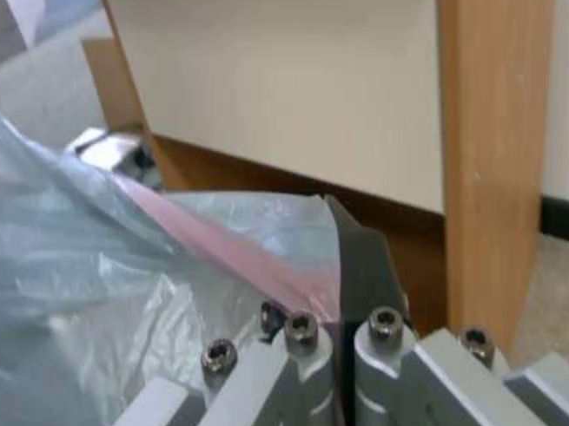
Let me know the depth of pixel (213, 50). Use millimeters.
That's 399 mm.
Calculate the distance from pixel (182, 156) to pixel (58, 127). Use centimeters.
My estimate is 113.2 cm.
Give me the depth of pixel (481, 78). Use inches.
Close to 11.3 in.
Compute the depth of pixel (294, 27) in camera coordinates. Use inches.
12.8 in from the camera.
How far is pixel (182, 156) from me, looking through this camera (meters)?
About 0.567 m from the camera.
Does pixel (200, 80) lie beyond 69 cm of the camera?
No
